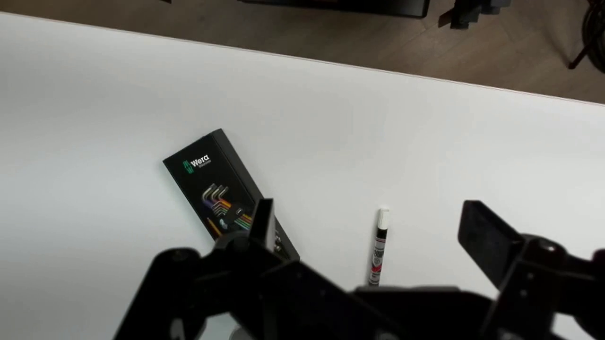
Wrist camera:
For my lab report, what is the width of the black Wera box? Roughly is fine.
The black Wera box has a width of 100 mm.

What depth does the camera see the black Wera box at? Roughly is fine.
From the viewpoint of this photo, the black Wera box is 503 mm away.

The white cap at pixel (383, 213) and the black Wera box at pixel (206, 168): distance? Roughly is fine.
The white cap at pixel (383, 213) and the black Wera box at pixel (206, 168) are 266 mm apart.

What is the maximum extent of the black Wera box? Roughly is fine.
The true length of the black Wera box, not its pixel size, is 149 mm.

